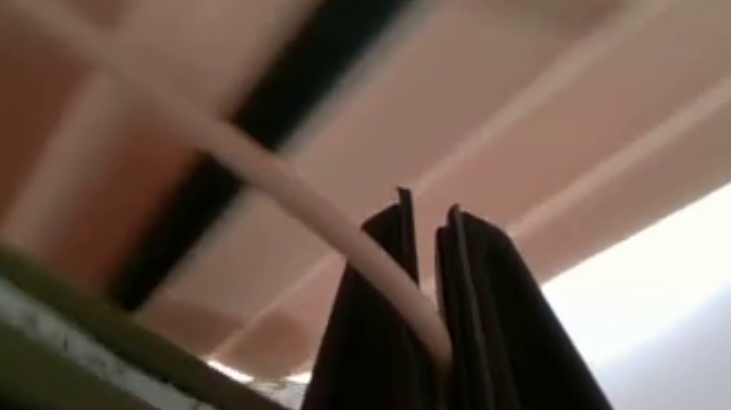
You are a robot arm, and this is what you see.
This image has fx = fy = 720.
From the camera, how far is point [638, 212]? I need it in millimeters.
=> Maybe 903 millimeters.
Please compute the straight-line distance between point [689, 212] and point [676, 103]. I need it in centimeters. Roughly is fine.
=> Around 27 centimeters, point to point.
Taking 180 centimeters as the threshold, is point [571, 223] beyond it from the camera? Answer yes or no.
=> no
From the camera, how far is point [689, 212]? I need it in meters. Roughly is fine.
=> Roughly 0.91 meters from the viewpoint.
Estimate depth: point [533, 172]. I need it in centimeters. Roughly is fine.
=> Maybe 76 centimeters.
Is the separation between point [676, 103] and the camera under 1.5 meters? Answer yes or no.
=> yes
